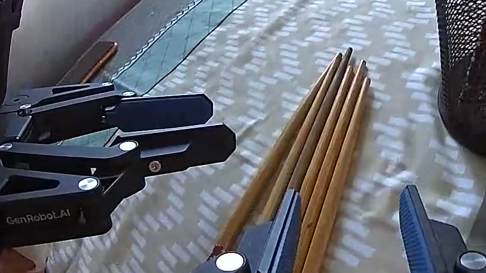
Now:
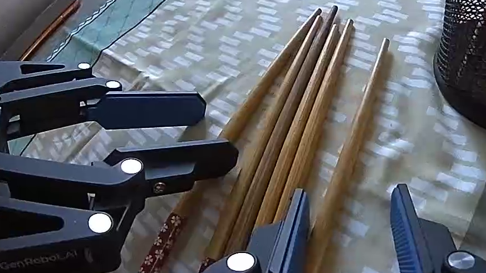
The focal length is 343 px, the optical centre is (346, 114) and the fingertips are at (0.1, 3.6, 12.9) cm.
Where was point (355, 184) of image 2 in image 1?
[364, 212]
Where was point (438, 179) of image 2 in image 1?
[437, 205]
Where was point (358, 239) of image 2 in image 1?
[365, 260]
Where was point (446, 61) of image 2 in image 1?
[445, 97]
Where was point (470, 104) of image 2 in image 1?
[469, 135]
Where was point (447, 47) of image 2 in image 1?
[444, 84]
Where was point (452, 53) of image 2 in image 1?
[449, 89]
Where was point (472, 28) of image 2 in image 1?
[465, 65]
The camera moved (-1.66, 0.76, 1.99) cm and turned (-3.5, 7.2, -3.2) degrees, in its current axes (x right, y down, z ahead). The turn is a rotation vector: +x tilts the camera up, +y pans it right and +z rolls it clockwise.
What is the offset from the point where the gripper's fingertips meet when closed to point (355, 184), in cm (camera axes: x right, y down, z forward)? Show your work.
In image 1: (364, 212)
Lens distortion: small
Without the rotation = (364, 212) rotated by (3.5, -7.2, 3.2) degrees = (316, 190)
Disparity in x = 316 - 355 = -39 px
Pixels from centre = 316 - 346 = -30 px
Depth = (focal length * move right - pixels from centre * move ahead) / disparity = (343 * (-1.66) - (-30) * 1.99) / (-39) = (-569.38 - (-59.7)) / (-39) = -509.68 / (-39) = 13.1 cm
Right of the camera = (x - centre x) * depth / focal length = (355 - 346) * 13.1 / 343 = 0.3 cm
Down from the camera = (y - centre y) * depth / focal length = (184 - 114) * 13.1 / 343 = 2.7 cm
From the fingertips = (right, down, depth) - fingertips = (0.3, 2.7, 13.1) - (0.1, 3.6, 12.9) = (0.2, -0.9, 0.2) cm
Between the fingers? yes
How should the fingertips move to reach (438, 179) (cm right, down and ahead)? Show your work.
In image 1: (437, 205)
Lens distortion: small
Without the rotation = (437, 205) rotated by (3.5, -7.2, 3.2) degrees = (387, 185)
Disparity in x = 387 - 438 = -51 px
Pixels from centre = 387 - 346 = 41 px
Depth = (focal length * move right - pixels from centre * move ahead) / disparity = (343 * (-1.66) - 41 * 1.99) / (-51) = (-569.38 - 81.59) / (-51) = -650.97 / (-51) = 12.8 cm
Right of the camera: about 3.6 cm
Down from the camera: about 2.5 cm
From the fingertips = (right, down, depth) - fingertips = (3.6, 2.5, 12.8) - (0.1, 3.6, 12.9) = (3.5, -1.1, -0.1) cm
Between the fingers? maybe
